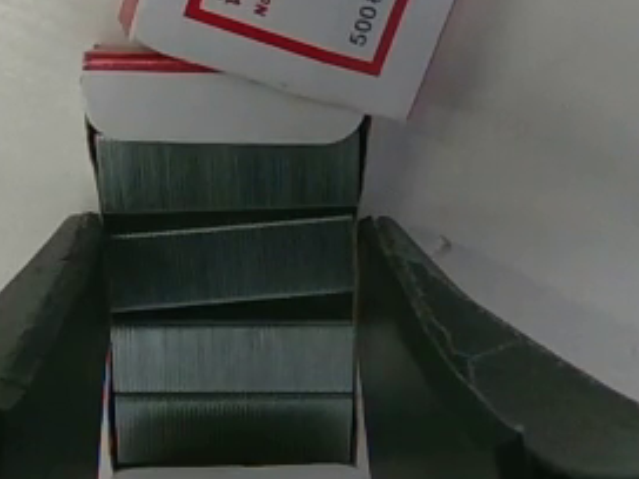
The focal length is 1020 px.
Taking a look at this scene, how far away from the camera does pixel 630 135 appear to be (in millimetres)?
151

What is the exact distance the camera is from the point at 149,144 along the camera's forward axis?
13.5cm

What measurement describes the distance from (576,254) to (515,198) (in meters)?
0.014

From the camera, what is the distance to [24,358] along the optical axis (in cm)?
9.1

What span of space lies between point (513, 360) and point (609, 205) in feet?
0.225

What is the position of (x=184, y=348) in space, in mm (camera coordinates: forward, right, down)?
(149, -20, 16)

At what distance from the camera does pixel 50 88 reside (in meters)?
0.142

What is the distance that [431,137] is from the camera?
149 millimetres

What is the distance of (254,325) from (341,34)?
0.150 ft

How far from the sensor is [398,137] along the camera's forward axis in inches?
5.85

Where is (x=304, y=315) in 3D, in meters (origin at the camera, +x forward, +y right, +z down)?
(0.150, -0.003, 0.011)

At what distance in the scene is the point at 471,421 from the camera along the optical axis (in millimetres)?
79

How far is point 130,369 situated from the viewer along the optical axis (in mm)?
149

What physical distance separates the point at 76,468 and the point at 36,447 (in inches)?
0.80

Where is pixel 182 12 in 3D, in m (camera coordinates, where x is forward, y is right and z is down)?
(0.125, -0.017, -0.029)

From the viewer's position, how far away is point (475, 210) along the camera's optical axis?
0.155 meters
